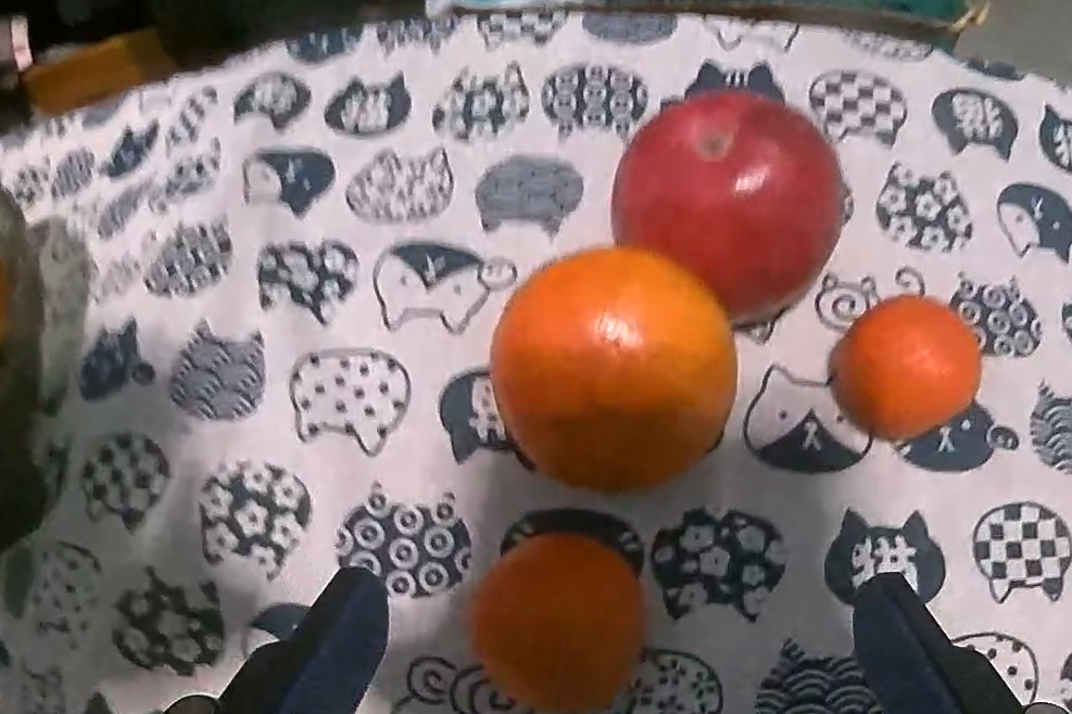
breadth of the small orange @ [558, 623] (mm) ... 44
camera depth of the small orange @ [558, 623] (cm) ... 15.1
